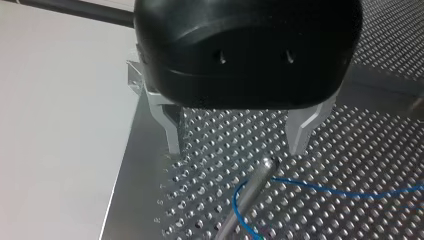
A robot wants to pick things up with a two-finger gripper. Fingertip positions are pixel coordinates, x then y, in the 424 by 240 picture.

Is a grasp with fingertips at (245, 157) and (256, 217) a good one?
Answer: Yes

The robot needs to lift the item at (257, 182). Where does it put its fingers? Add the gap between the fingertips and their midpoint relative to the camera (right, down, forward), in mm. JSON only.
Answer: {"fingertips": [[232, 180], [278, 190]], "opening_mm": 34, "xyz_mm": [28, 39, 214]}

